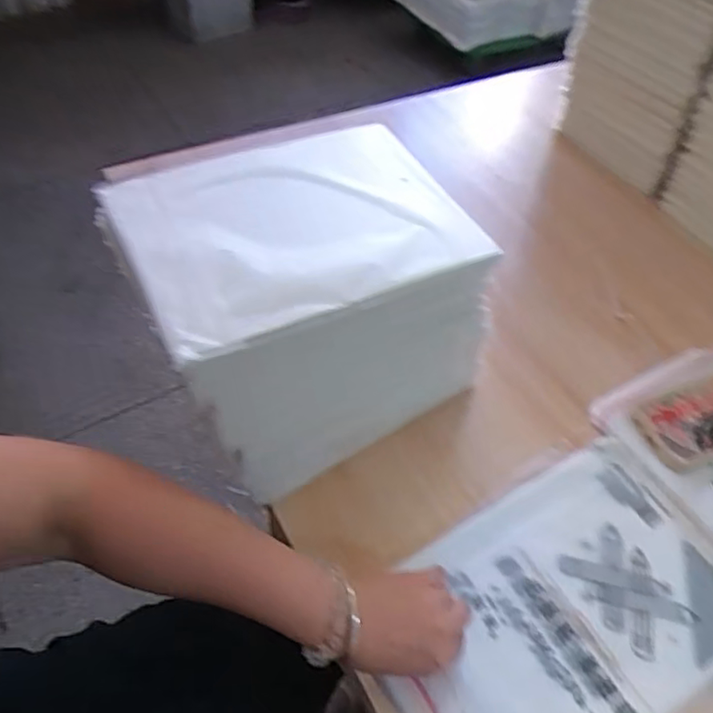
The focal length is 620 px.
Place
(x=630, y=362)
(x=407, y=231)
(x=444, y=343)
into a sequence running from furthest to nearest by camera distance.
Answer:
(x=630, y=362) → (x=444, y=343) → (x=407, y=231)

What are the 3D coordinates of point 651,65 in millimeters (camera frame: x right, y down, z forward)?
(388, -383, 812)

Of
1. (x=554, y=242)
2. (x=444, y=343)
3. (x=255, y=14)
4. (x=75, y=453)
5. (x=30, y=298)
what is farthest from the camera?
(x=255, y=14)

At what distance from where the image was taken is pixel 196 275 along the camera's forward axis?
0.413m

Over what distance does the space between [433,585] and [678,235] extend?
66.3 centimetres

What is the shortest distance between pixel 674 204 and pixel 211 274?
74.1 centimetres

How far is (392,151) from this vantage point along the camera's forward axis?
1.701ft

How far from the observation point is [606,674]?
494mm

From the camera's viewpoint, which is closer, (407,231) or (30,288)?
(407,231)

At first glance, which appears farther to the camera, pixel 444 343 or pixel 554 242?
pixel 554 242

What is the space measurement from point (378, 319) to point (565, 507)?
278mm

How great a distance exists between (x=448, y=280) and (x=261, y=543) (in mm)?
239

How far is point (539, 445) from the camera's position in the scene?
628mm

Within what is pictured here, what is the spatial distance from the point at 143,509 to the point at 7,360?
124.6 cm

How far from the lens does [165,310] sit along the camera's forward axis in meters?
0.394

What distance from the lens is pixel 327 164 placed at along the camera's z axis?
0.504 meters

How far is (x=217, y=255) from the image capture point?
426 mm

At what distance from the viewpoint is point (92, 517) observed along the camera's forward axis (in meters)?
0.377

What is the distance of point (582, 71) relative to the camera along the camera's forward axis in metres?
0.881

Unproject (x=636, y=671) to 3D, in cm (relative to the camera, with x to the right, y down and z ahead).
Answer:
(22.5, 25.4, 49.7)

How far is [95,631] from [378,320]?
0.370 metres

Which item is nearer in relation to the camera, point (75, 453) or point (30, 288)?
point (75, 453)

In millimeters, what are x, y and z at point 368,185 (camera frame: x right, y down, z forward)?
(10, -140, 505)
